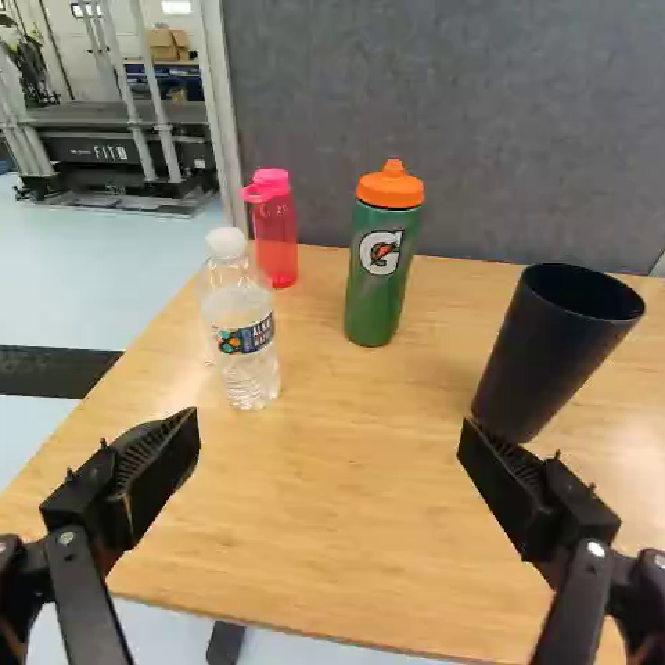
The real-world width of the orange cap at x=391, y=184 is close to 6.5 cm.
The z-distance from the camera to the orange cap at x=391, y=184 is 32.3 cm.
